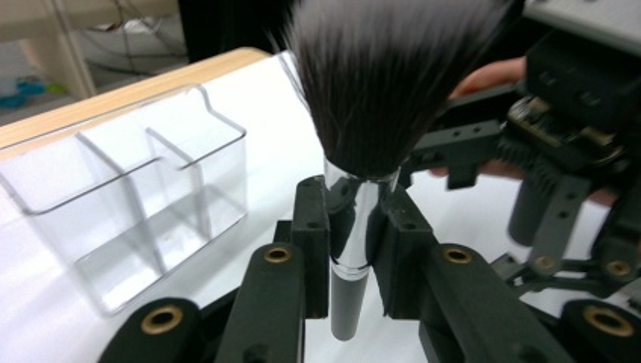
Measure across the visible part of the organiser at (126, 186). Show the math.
True size ~ 13.4 cm
Opposite edges: (45, 241), (216, 114)
Apparent size = sqrt((216 - 45)**2 + (241 - 114)**2) = 213 px
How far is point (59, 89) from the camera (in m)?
1.59
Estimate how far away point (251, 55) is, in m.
0.60
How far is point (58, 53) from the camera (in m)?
1.41
